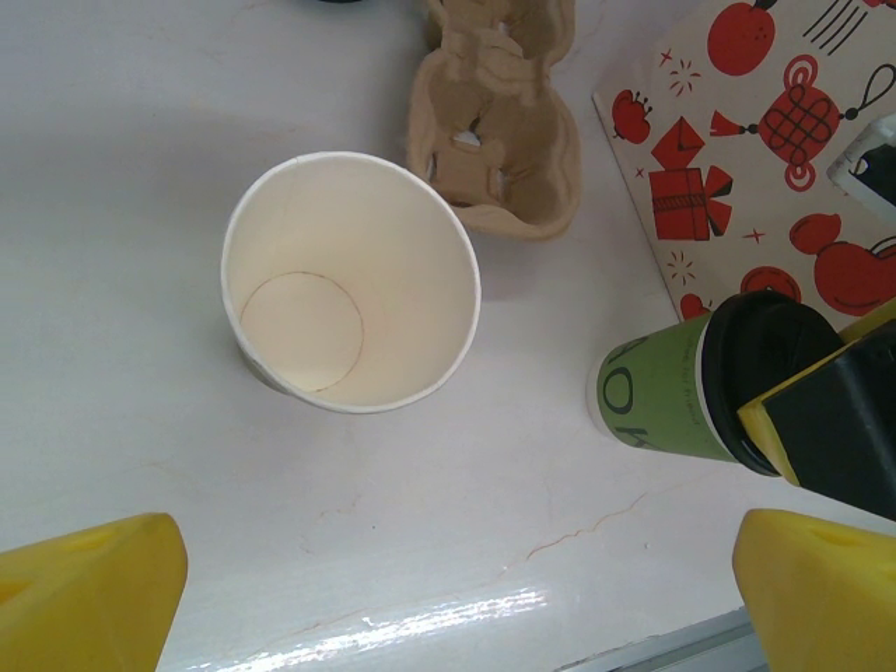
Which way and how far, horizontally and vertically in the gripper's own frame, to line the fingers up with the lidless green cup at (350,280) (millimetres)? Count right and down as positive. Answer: -52, 22
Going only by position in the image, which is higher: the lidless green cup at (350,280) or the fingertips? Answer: the lidless green cup at (350,280)
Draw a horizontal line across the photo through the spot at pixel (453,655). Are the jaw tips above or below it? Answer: above
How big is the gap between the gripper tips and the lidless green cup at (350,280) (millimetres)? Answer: 197
